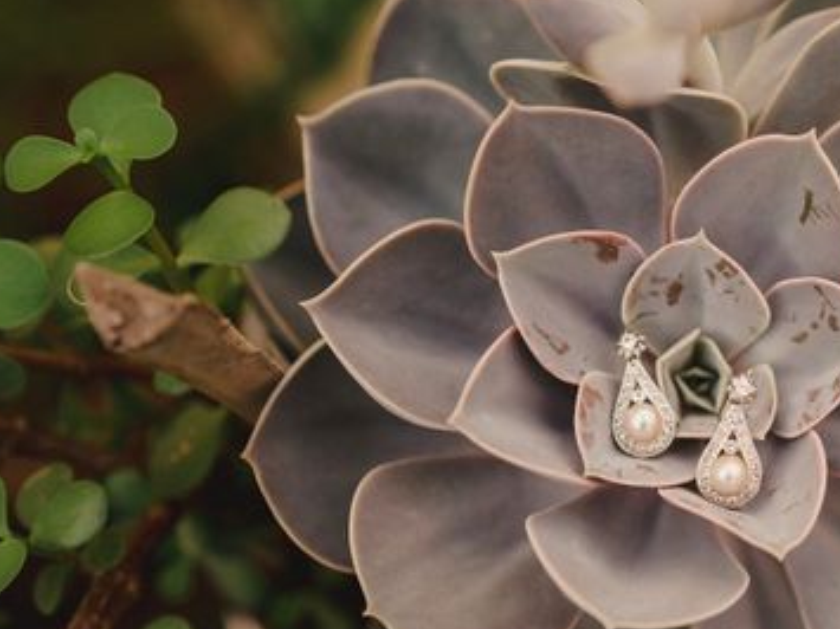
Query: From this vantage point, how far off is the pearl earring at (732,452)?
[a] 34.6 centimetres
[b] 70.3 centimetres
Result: a
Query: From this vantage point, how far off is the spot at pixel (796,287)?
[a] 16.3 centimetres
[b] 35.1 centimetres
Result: b
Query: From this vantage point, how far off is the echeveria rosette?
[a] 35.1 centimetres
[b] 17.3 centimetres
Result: a
